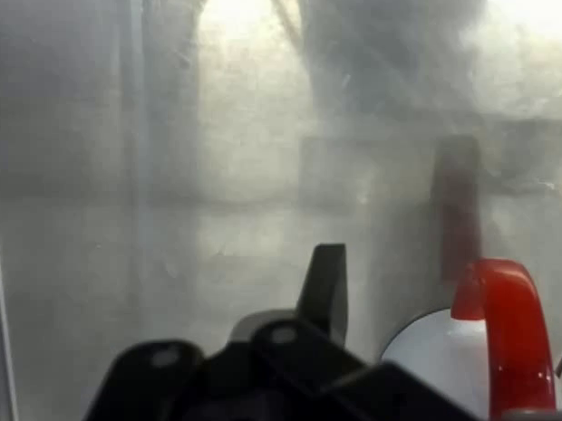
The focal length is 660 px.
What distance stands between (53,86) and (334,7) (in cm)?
10.3

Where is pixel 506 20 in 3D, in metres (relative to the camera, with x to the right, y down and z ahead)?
(0.078, -0.067, 0.221)

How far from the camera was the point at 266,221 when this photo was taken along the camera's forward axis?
0.860ft

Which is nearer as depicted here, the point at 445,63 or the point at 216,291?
the point at 445,63

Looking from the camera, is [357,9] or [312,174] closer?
[357,9]

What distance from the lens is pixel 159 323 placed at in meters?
0.284

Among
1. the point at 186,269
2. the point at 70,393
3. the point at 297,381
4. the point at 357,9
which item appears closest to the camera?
the point at 297,381

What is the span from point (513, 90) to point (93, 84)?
150 millimetres

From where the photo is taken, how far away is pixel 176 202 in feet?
0.864

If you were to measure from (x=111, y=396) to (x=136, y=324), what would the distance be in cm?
18.2

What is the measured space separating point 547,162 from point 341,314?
0.135 meters

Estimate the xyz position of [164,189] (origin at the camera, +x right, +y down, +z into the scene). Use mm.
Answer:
(-43, -8, 262)

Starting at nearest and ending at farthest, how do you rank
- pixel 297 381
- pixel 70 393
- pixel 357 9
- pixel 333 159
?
pixel 297 381, pixel 357 9, pixel 333 159, pixel 70 393

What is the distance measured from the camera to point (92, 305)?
28.3 centimetres

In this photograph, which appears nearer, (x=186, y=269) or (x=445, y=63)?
(x=445, y=63)

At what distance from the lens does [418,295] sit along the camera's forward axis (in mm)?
267

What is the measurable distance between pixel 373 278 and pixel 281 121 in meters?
0.073

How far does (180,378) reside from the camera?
0.353 feet

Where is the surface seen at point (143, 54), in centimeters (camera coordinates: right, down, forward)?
(-4.7, -5.5, 24.4)

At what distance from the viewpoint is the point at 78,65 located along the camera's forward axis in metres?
0.248

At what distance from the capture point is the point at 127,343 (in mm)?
288

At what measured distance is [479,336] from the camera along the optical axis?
0.768 feet
